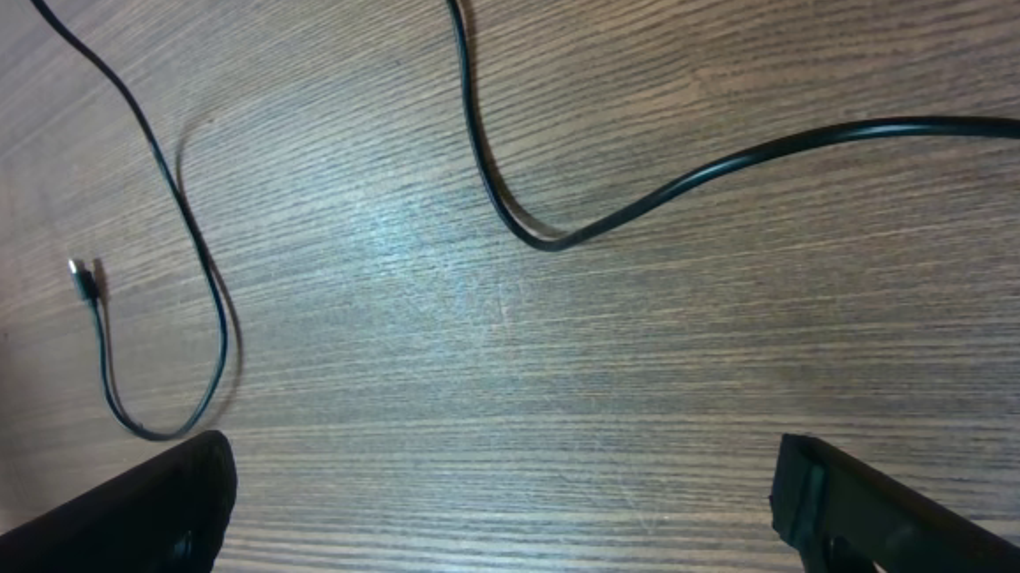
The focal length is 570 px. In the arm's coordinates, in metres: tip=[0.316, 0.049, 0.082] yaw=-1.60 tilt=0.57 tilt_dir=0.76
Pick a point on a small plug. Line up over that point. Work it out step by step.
Small plug: pixel (82, 275)
Going straight down, the gripper lands at: (640, 355)
Offset right in the image: about -0.307 m
Offset up in the image: about 0.014 m
Image right, in the arm's axes = (cos(yaw), sin(yaw)) = (cos(-1.60), sin(-1.60)) = (-0.029, -1.000)
Image up, in the arm's axes = (-sin(yaw), cos(yaw)) = (1.000, -0.029)
Move = offset right * image right + offset up * image up = -0.307 * (-0.029, -1.000) + 0.014 * (1.000, -0.029) = (0.023, 0.307) m
Target = tip + move = (0.316, 0.049) + (0.023, 0.307) = (0.339, 0.356) m
Length of the move = sqrt(0.023^2 + 0.307^2) = 0.308 m
Lined up to begin with (within 0.02 m)? 0.308 >= 0.02, so no
